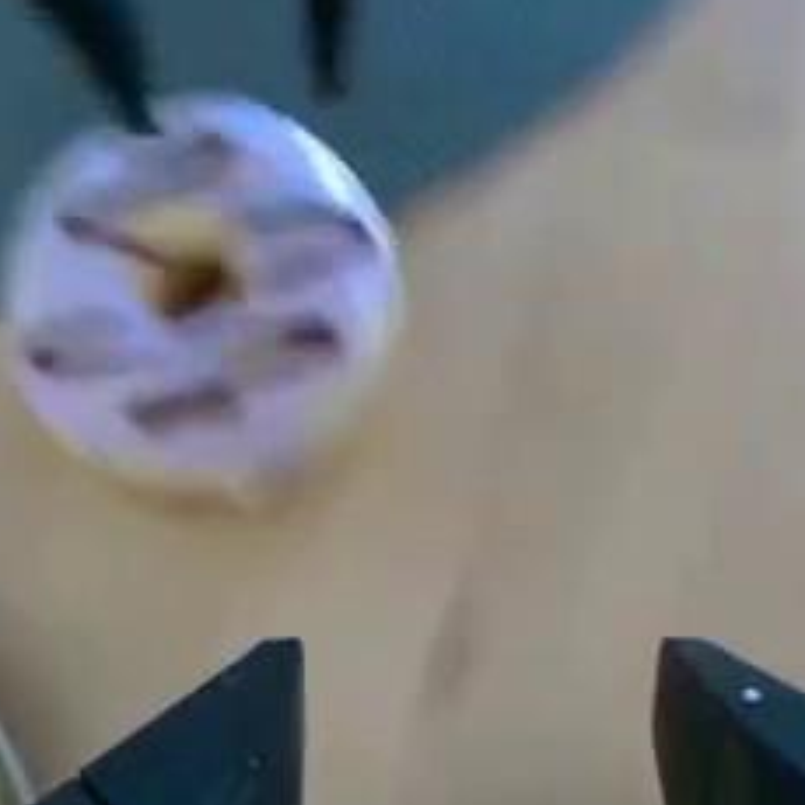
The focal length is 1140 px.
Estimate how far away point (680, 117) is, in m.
0.28
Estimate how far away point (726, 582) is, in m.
0.25
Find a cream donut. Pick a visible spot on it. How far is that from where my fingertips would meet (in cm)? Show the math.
Where the fingertips would meet: at (448, 696), depth ≈ 11.0 cm
Cream donut: at (197, 274), depth ≈ 24.6 cm
Forward = object depth - fingertip depth = 24.6 - 11.0 = 13.6 cm
Right of the fingertips ≈ -4.2 cm
Down from the fingertips ≈ -6.7 cm
Straight-line distance = √(forward² + right² + down²) = √(13.6² + (-4.2)² + (-6.7)²) = 15.7 cm
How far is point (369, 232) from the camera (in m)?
0.23
